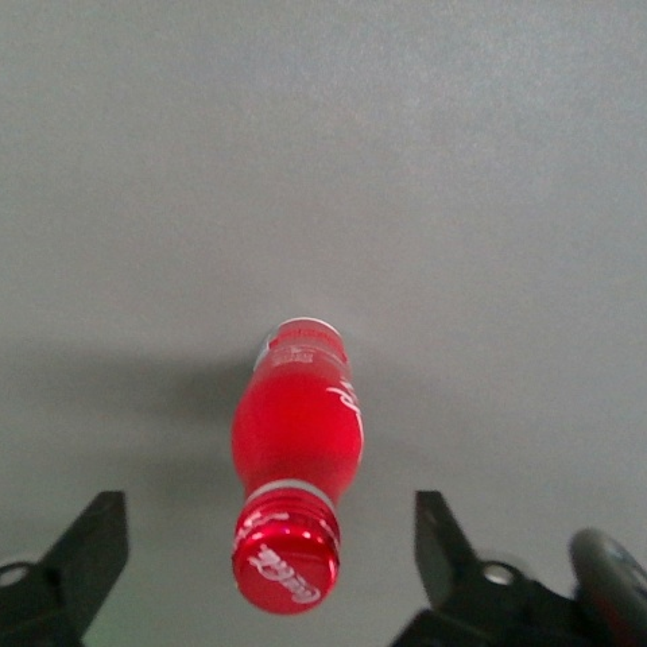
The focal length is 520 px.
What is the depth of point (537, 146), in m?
0.281
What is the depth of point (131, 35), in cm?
27.0
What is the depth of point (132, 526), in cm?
32.9
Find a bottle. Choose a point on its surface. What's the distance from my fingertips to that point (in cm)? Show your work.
Where the fingertips would meet: pixel (264, 502), depth ≈ 15.5 cm
Bottle: pixel (298, 423), depth ≈ 19.0 cm
Forward = object depth - fingertip depth = 19.0 - 15.5 = 3.5 cm
Right of the fingertips ≈ 1.0 cm
Down from the fingertips ≈ -1.7 cm
Straight-line distance = √(forward² + right² + down²) = √(3.5² + 1.0² + (-1.7)²) = 4.0 cm
